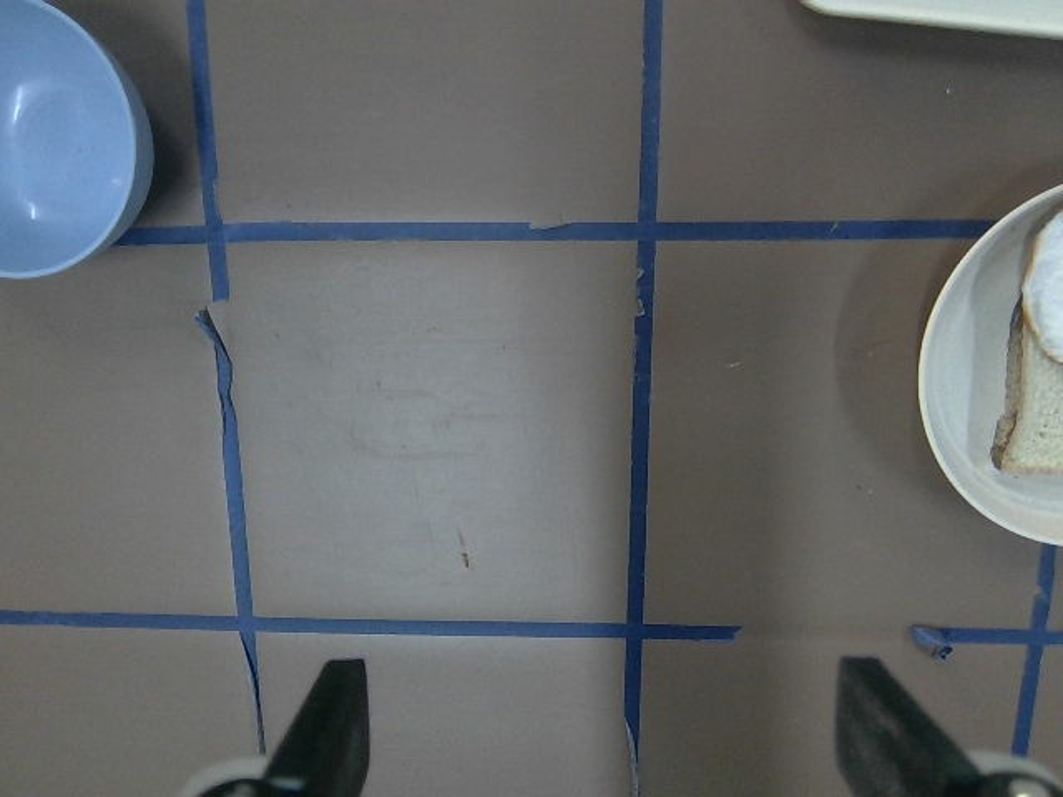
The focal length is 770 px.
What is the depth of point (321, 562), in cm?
46.7
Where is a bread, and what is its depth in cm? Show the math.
Position in the image: (1027, 440)
Edge pixels: (1027, 321), (1027, 472)
Size in the image = 472 - 321 = 151 px
True size ≈ 8.3 cm
Depth = focal length · true size / size in the image = 770 · 8.3 / 151 = 42.3 cm
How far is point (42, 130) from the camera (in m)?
0.414
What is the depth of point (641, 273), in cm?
42.5
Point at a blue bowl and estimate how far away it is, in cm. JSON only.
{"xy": [75, 133], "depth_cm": 41.4}
